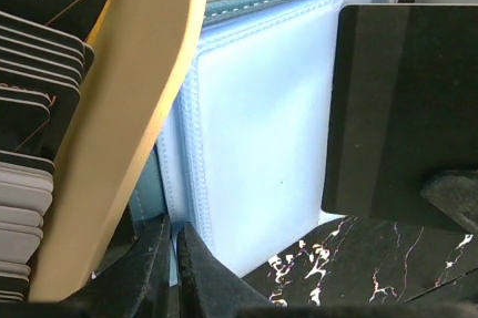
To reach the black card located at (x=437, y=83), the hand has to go right.
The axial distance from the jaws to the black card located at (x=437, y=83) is 0.8 in.
